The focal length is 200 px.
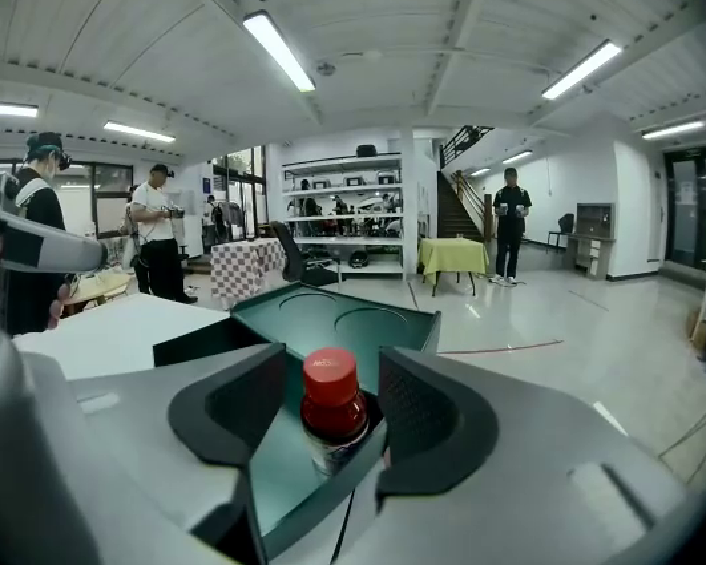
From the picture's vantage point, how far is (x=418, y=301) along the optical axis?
2.423m

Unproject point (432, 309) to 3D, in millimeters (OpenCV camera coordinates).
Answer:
(884, 305, 2201)

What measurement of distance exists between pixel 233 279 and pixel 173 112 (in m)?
2.922

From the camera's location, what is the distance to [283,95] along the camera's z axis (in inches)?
81.59

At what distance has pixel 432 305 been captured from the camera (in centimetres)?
230.7

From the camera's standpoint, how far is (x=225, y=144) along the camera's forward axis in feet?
10.500

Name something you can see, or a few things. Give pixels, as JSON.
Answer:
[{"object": "bottle", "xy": [334, 407]}]

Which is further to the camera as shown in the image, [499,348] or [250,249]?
[250,249]

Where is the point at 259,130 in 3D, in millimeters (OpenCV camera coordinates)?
(-1842, -3041, 3095)

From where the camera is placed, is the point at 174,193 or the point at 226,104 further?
the point at 174,193

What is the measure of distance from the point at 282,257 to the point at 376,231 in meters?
2.136

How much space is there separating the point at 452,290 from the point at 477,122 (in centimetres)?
292.8

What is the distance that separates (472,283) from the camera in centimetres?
246.5

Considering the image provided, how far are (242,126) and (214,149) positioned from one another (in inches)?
44.85

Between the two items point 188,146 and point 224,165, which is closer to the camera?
point 188,146

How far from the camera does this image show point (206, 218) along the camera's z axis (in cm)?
439.0

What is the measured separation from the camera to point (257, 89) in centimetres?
182.0

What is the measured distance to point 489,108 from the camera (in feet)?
7.844
